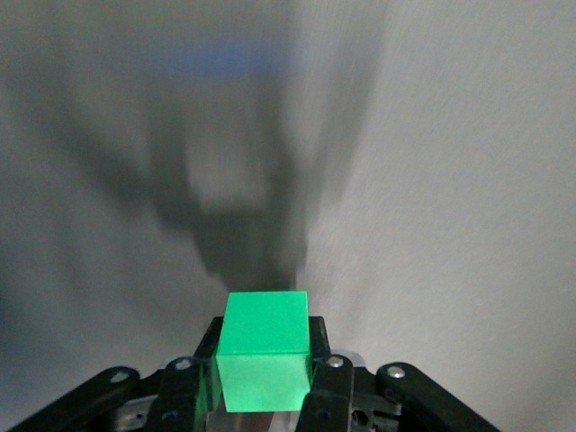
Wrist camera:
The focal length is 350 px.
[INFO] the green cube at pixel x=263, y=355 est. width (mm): 33
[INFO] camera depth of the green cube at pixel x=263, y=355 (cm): 12.3
